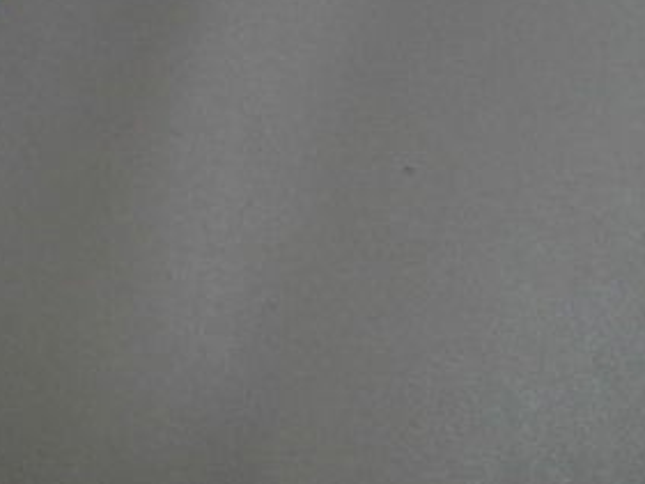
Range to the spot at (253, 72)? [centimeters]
About 28.8 cm
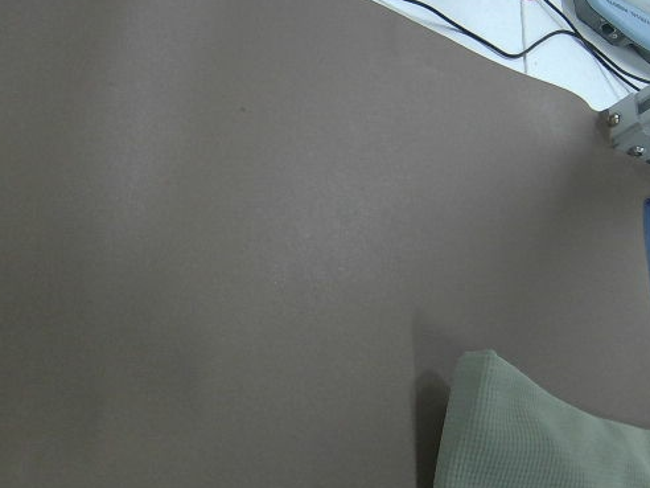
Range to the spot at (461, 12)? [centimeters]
About 59.3 cm
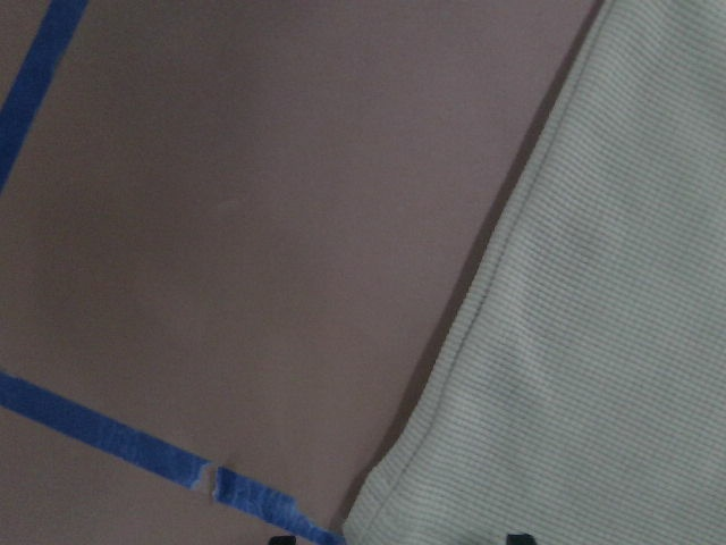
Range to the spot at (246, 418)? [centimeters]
About 16.2 cm
